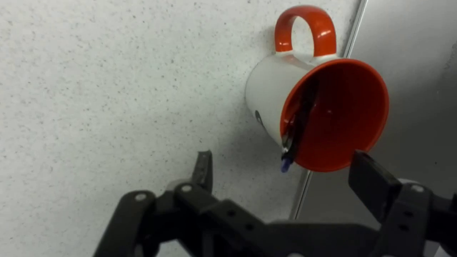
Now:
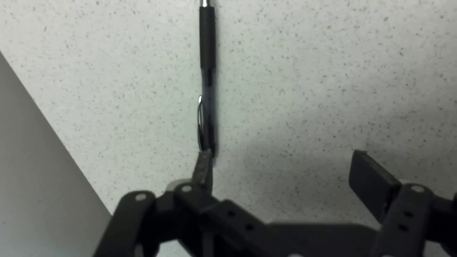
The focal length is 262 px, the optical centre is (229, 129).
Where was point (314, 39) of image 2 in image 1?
[145, 127]
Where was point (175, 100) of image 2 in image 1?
[27, 163]
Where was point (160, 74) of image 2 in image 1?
[11, 142]
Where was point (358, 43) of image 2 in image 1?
[175, 133]
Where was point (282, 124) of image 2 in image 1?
[123, 182]
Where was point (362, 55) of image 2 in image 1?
[177, 140]
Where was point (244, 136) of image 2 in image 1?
[92, 191]
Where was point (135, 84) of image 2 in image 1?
out of view
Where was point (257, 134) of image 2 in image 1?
[103, 189]
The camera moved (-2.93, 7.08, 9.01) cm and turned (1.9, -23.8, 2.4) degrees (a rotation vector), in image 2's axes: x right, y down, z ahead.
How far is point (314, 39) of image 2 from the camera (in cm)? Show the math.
Match in image 1: (145, 127)
Lens distortion: small
Without the rotation = (145, 127) rotated by (-1.9, 23.8, -2.4) degrees = (257, 137)
Disparity in y = 137 − 39 = 98 px
Pixels from centre = 137 − 129 = 8 px
Depth = (focal length × move down − pixels from centre × move ahead) ÷ disparity = (262 × 7.08 − 8 × 9.01) ÷ 98 = (1854.96 − 72.08) ÷ 98 = 1782.88 ÷ 98 = 18.2 cm
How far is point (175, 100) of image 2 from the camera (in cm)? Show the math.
Match in image 1: (27, 163)
Lens distortion: small
Without the rotation = (27, 163) rotated by (-1.9, 23.8, -2.4) degrees = (165, 170)
Disparity in y = 170 − 100 = 70 px
Pixels from centre = 170 − 129 = 41 px
Depth = (focal length × move down − pixels from centre × move ahead) ÷ disparity = (262 × 7.08 − 41 × 9.01) ÷ 70 = (1854.96 − 369.41) ÷ 70 = 1485.55 ÷ 70 = 21.2 cm
